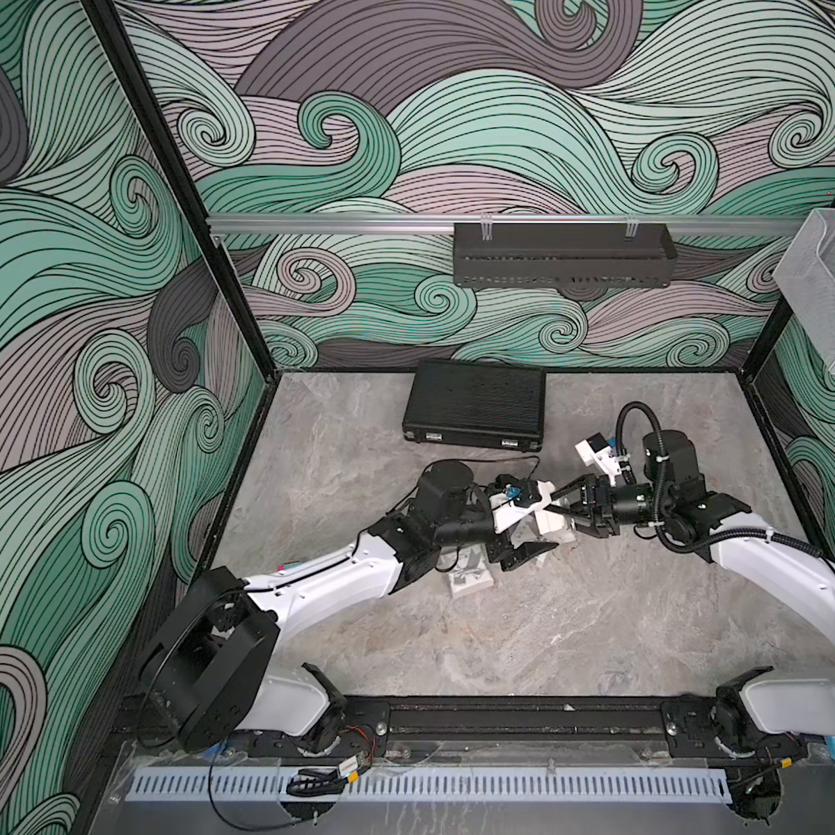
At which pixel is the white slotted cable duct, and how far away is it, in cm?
(422, 785), 70.8 cm
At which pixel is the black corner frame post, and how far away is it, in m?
(264, 365), 1.237 m
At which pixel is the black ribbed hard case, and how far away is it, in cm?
(517, 394), 115.0 cm
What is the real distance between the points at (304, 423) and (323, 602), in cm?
70.3
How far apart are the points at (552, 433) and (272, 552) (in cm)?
60.6
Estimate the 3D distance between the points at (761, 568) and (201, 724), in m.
0.55
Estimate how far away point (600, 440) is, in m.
0.78
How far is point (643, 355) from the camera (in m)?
1.25
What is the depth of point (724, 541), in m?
0.58
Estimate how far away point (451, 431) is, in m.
1.05
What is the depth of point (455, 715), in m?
0.78
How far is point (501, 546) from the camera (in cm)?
69.9
